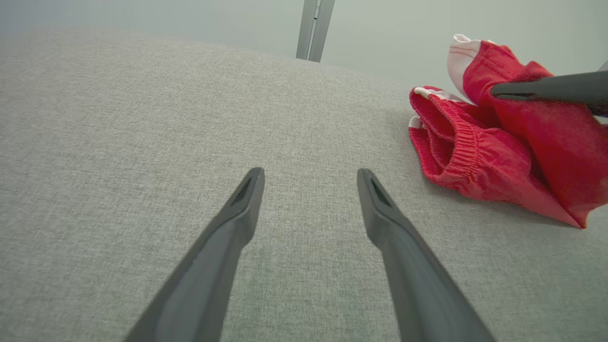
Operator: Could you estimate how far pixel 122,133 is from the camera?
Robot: 181 millimetres or so.
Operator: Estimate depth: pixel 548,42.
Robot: Depth: 650 millimetres.
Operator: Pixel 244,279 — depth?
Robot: It's roughly 130 millimetres from the lens.
